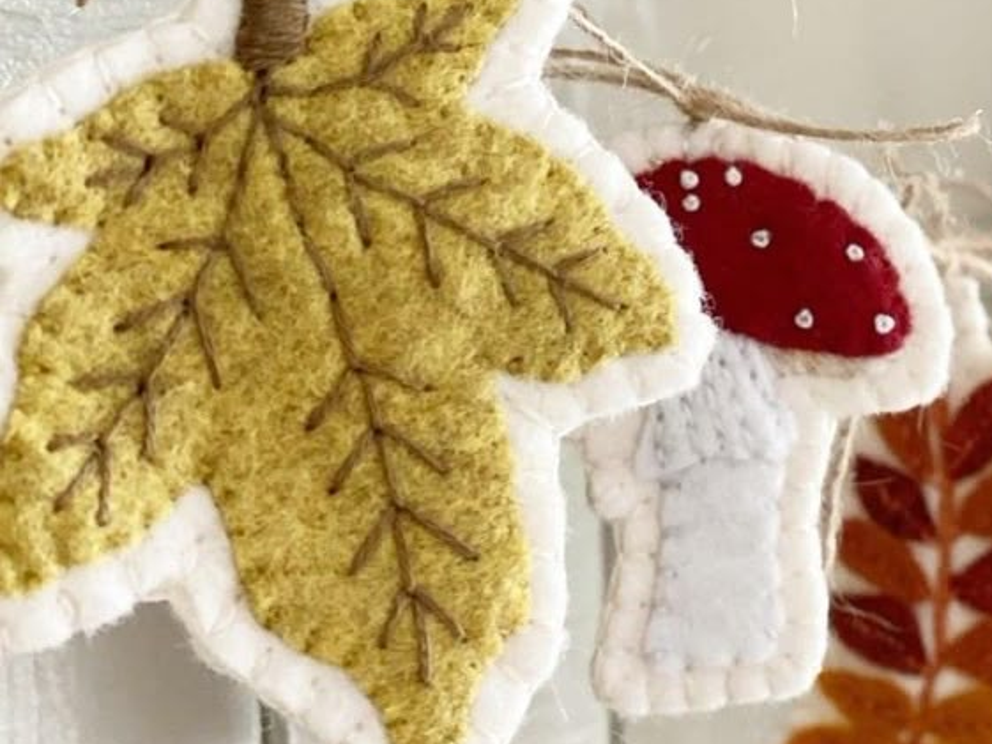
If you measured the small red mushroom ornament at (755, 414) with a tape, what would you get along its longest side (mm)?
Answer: Judging from the image, the small red mushroom ornament at (755, 414) is about 73 millimetres long.
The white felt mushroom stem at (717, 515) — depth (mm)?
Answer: The white felt mushroom stem at (717, 515) sits 353 millimetres from the camera.
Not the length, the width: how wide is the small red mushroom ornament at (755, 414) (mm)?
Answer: The span of the small red mushroom ornament at (755, 414) from edge to edge is 43 millimetres.
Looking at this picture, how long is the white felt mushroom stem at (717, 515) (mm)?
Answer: From one end to the other, the white felt mushroom stem at (717, 515) is roughly 42 millimetres.
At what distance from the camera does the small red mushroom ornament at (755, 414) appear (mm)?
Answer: In camera coordinates, the small red mushroom ornament at (755, 414) has a depth of 352 millimetres.
